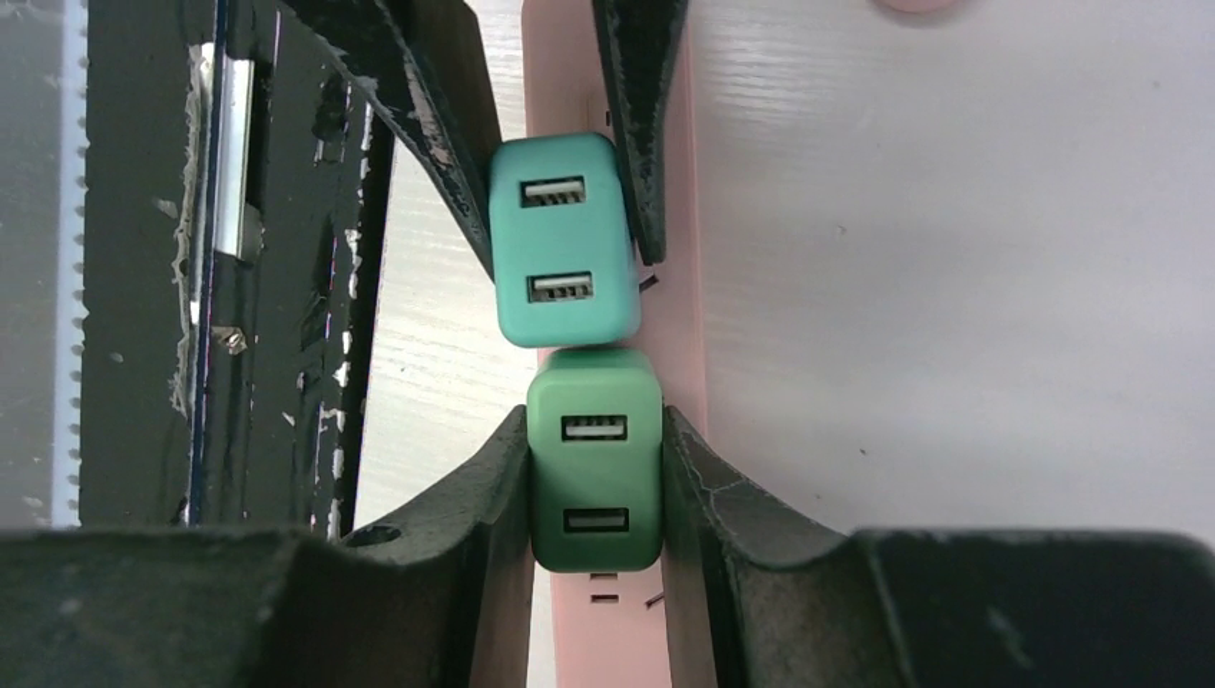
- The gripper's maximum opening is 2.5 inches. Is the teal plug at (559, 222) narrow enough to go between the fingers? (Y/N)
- Y.
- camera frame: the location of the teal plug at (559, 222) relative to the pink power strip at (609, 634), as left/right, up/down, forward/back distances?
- Left by 0.4 inches, up by 3.9 inches, back by 1.9 inches.
